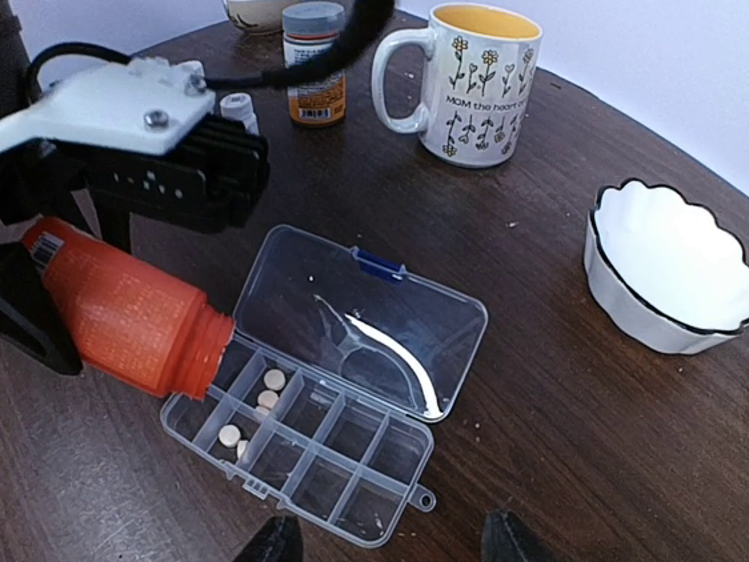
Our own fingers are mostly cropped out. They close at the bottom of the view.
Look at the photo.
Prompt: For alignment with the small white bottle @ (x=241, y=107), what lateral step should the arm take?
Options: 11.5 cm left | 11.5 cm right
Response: 11.5 cm left

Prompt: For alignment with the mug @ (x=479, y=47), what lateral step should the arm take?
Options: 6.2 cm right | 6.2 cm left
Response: 6.2 cm right

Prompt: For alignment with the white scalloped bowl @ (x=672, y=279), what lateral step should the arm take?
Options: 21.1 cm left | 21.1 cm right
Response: 21.1 cm right

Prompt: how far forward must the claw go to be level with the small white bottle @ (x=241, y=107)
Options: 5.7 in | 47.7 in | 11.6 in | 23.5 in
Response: 11.6 in

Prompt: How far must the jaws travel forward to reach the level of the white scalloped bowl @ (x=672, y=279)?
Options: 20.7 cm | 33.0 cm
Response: 20.7 cm

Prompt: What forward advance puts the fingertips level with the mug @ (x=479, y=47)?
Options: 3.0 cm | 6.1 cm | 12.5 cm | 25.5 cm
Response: 25.5 cm

